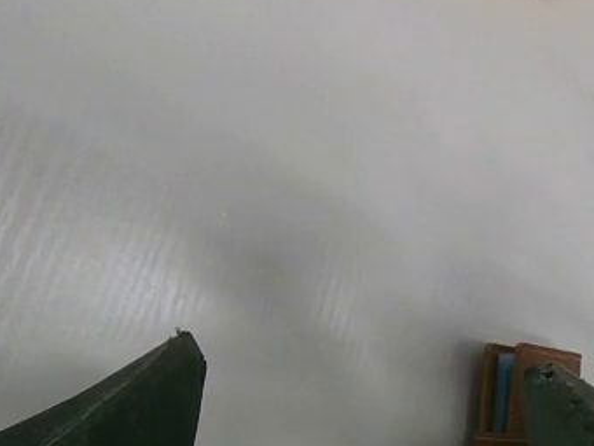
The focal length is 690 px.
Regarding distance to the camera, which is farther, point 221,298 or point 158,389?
point 221,298

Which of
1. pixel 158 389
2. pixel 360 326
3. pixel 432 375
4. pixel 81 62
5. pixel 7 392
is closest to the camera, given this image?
pixel 158 389

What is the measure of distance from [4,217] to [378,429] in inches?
6.19

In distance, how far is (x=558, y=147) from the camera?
0.358 meters

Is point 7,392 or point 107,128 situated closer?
point 7,392

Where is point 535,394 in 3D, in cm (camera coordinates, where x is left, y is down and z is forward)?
(-5.1, 3.7, 13.9)

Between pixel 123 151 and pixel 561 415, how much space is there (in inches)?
6.08

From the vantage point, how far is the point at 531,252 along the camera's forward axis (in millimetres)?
339

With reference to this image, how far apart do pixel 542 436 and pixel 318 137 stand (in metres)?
0.158

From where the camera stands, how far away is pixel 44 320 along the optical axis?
20.2 cm

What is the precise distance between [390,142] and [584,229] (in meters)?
0.152

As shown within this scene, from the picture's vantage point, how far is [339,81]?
27.2 cm

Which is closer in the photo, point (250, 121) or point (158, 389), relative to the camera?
point (158, 389)

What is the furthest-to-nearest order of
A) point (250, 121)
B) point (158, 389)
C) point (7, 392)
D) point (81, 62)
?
point (250, 121)
point (81, 62)
point (7, 392)
point (158, 389)

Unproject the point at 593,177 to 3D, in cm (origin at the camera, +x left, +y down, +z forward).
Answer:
(-16.9, -2.7, 37.7)

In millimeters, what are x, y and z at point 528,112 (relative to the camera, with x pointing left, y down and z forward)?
(-118, -56, 344)

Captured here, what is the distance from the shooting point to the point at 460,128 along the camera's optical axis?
313mm

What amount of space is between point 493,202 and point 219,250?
150 millimetres

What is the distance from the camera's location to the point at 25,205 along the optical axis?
7.95 inches

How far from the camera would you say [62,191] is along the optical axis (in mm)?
208

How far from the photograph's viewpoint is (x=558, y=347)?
0.347m

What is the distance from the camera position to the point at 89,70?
21.6 cm

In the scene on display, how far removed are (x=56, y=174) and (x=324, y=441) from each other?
0.132 metres
